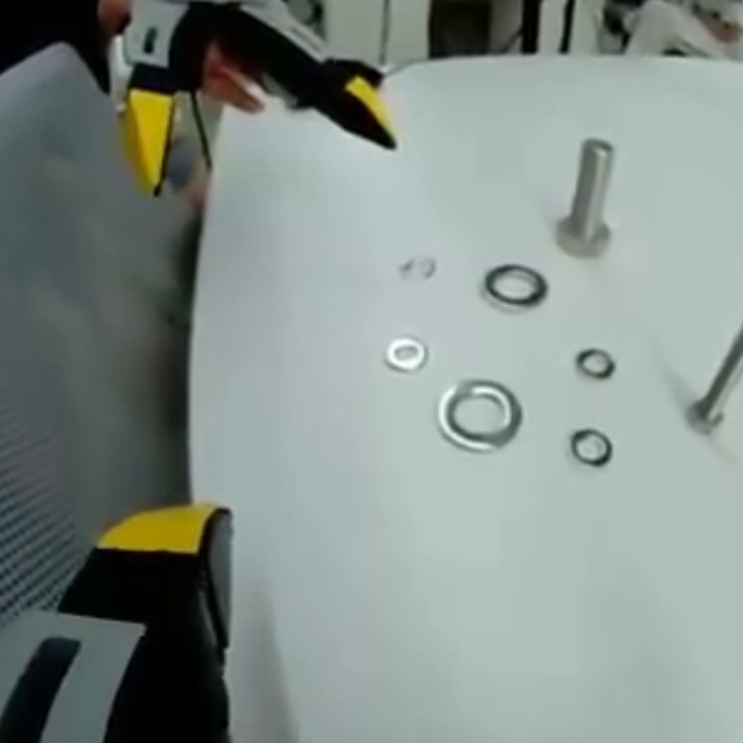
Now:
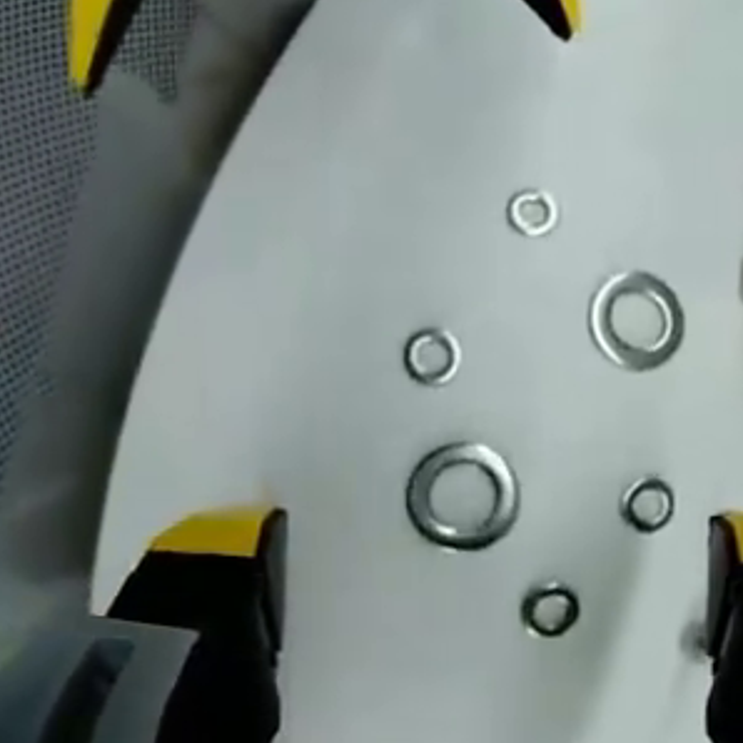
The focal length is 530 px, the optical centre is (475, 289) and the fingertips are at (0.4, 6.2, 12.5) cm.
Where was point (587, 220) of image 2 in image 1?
[453, 258]
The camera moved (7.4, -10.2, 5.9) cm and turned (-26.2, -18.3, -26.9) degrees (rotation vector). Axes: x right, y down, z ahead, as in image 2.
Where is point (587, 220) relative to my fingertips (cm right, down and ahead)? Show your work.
Same point in image 1: (453, 258)
Lens distortion: small
With the camera's turn undone = (453, 258) rotated by (26.2, 18.3, 26.9) degrees = (718, 25)
Shift in y = 25 - 220 = -195 px
Pixels from centre = 25 - 289 = -264 px
Depth = (focal length · move down - pixels from centre · move ahead) / shift = (530 · (-10.2) - (-264) · 5.9) / (-195) = (-5406 - (-1557.6)) / (-195) = -3848.4 / (-195) = 19.7 cm
Right of the camera = (x - centre x) · depth / focal length = (587 - 475) · 19.7 / 530 = 4.2 cm
Down from the camera = (y - centre y) · depth / focal length = (220 - 289) · 19.7 / 530 = -2.6 cm
Offset = (right, down, depth) - fingertips = (4.2, -2.6, 19.7) - (0.4, 6.2, 12.5) = (3.8, -8.8, 7.2) cm
Between the fingers? no
